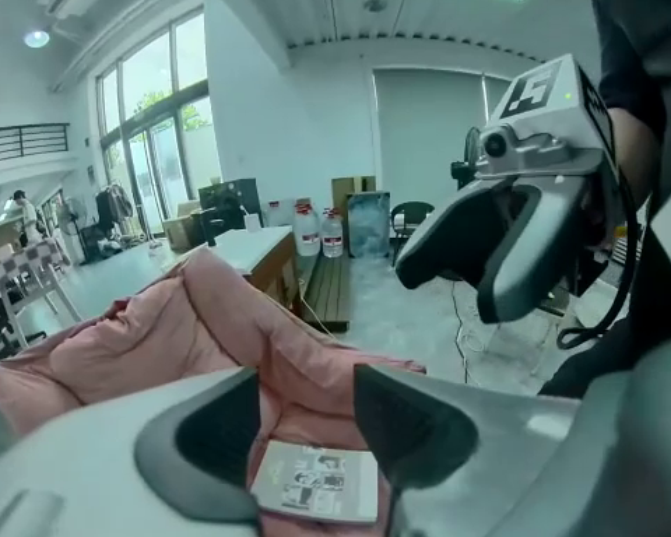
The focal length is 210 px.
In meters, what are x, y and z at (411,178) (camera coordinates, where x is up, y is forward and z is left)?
(1.241, 2.773, -1.083)

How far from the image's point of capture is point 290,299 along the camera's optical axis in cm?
108.6

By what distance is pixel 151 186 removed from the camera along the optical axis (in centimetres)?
298.6

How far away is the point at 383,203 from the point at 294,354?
222.1 cm

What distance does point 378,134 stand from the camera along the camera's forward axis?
2504mm

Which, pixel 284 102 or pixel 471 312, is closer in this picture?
pixel 471 312

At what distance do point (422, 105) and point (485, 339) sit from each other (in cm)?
287.3

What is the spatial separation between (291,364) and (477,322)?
154.4 cm

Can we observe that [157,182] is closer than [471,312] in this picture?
No

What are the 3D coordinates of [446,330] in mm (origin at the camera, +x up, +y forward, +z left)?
(-444, 1437, -805)

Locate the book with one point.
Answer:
(319, 481)

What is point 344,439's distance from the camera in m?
0.462

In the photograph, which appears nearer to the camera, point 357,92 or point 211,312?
point 211,312

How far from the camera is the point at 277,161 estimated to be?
2679 millimetres

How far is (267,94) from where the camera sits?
7.537 feet

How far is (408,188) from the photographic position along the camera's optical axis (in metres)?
2.825

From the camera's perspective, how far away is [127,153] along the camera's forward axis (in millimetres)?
2663

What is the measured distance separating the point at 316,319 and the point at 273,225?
1.395m
